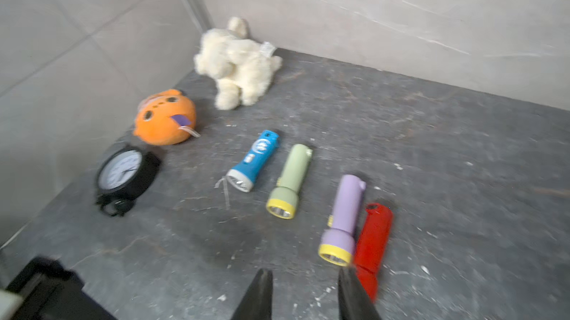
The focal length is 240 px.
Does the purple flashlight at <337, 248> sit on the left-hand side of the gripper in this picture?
no

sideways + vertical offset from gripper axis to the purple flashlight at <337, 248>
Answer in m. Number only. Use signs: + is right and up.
(0.035, -0.173)

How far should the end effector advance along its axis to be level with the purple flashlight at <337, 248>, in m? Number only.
0.163

